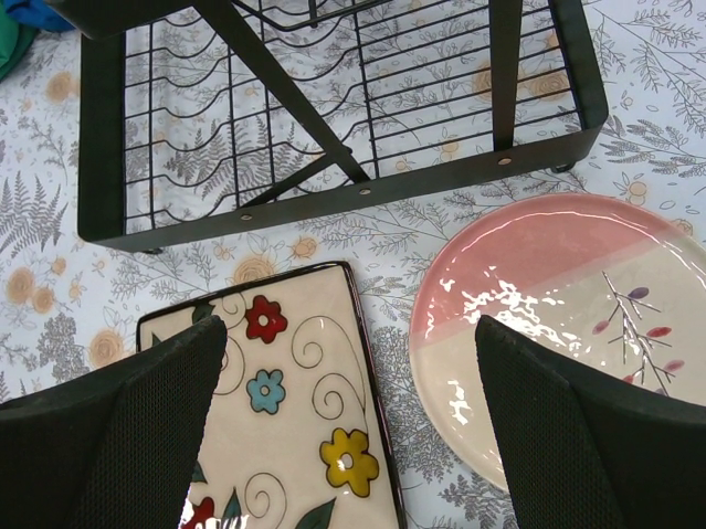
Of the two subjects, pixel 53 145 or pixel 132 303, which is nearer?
pixel 132 303

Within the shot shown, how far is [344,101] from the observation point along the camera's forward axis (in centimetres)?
38.3

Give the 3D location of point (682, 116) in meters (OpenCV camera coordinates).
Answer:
(0.233, -0.105, 0.305)

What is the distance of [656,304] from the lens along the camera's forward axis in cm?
28.1

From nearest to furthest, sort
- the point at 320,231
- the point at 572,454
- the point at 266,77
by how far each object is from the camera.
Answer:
the point at 572,454, the point at 266,77, the point at 320,231

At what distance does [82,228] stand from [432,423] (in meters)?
0.329

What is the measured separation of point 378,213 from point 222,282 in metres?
0.155

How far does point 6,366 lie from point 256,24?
0.439 meters

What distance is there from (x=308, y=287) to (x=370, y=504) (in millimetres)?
167

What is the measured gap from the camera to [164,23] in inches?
18.46

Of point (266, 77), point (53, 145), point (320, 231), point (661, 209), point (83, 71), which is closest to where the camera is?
point (266, 77)

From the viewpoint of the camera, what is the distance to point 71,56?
1.690 feet

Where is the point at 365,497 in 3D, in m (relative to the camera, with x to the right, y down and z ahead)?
(0.009, 0.168, 0.309)

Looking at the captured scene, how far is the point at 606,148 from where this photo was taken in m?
0.316

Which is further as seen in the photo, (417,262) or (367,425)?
(417,262)

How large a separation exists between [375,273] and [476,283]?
0.080m

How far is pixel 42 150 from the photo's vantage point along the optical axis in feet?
1.638

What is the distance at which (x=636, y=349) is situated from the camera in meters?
0.280

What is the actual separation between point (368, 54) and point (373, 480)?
0.352 m

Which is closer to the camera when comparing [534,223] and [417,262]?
[534,223]

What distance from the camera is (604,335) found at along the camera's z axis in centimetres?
28.8

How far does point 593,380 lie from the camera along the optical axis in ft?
0.288

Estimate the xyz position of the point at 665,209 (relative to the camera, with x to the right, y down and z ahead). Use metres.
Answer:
(0.216, -0.038, 0.297)
